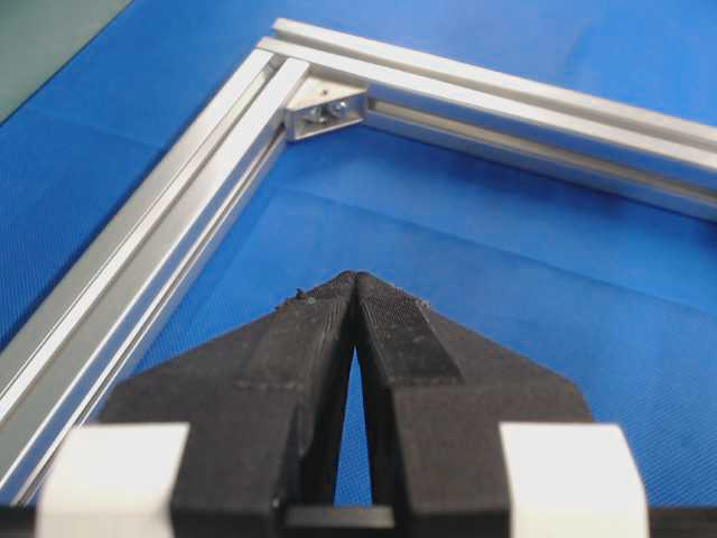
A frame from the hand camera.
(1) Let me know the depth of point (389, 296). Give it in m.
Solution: 0.128
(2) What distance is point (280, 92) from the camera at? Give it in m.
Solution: 0.313
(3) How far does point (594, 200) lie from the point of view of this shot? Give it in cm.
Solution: 30.5
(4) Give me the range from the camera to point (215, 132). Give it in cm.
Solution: 30.3
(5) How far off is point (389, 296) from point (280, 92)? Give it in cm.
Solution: 20.6
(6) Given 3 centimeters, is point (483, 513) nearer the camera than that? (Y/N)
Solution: N
